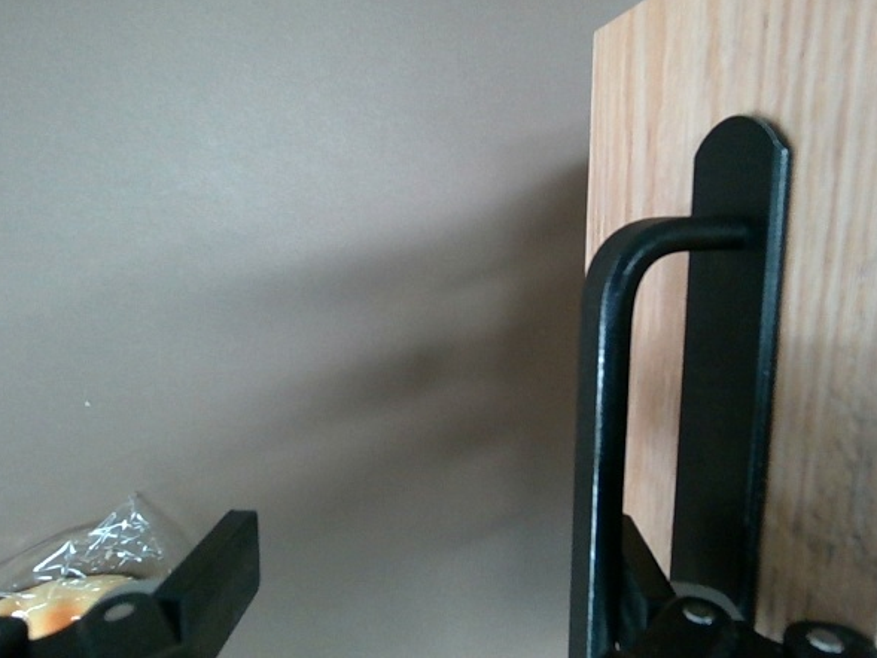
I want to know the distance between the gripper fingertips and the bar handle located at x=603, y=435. 66 millimeters.
